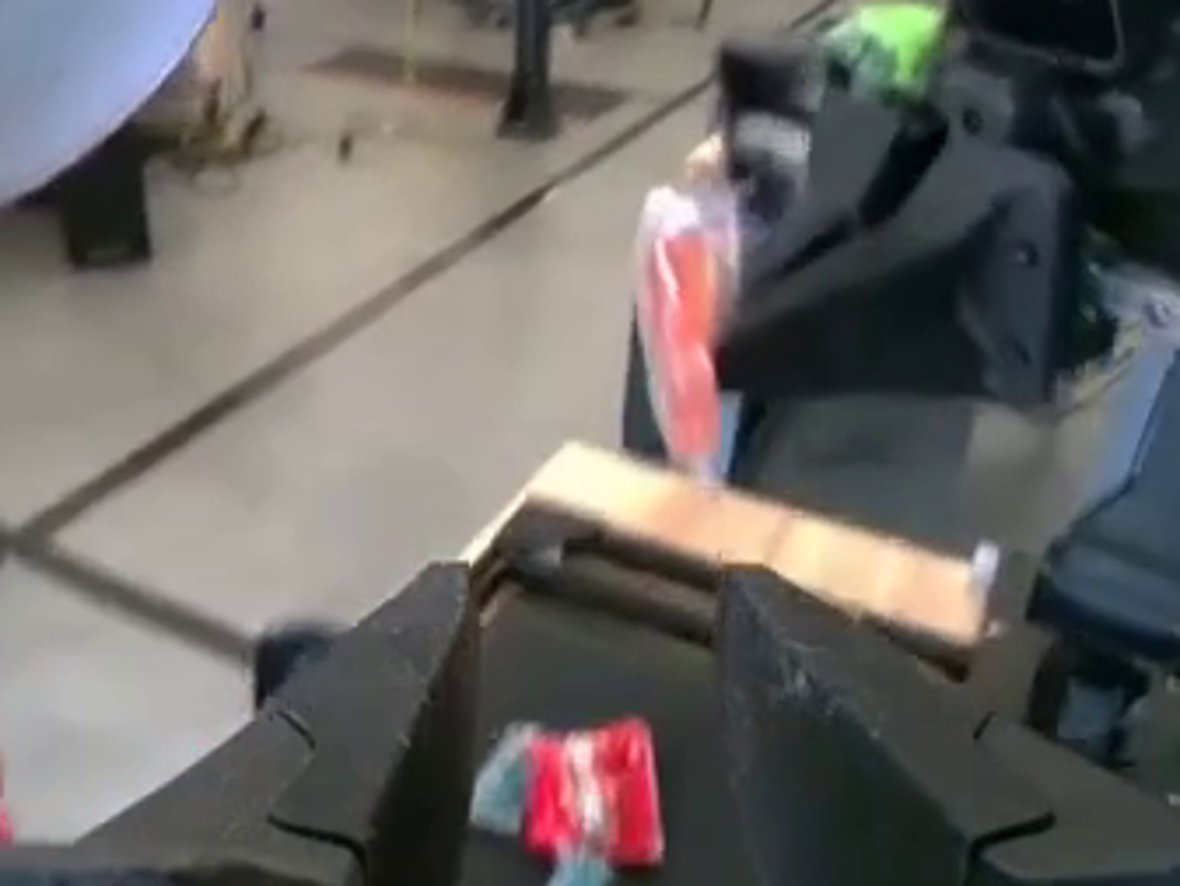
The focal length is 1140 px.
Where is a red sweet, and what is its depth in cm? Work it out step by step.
Position in the image: (593, 782)
Opposite edges: (530, 793), (656, 793)
Size in the image = 656 − 530 = 126 px
Physical size ≈ 6.8 cm
Distance = focal length × physical size / size in the image = 1140 × 6.8 / 126 = 61.5 cm
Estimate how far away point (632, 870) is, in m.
0.59
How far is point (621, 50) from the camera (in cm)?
584.0
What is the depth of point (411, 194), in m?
3.96
